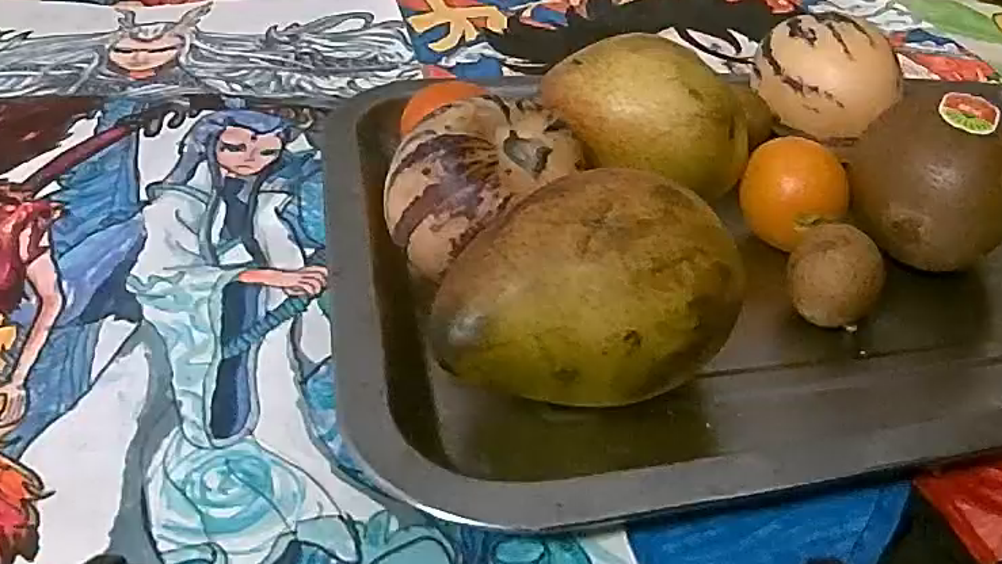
Q1. What's the distance to the yellow-green fruit at x=602, y=290 from the camera position (millimeters)? Answer in a sentence.
A1. The range from the camera to the yellow-green fruit at x=602, y=290 is 199 millimeters.

Q2. Quick one: is the yellow-green fruit at x=602, y=290 under 100 millimeters wide? Return a boolean.
A2. true

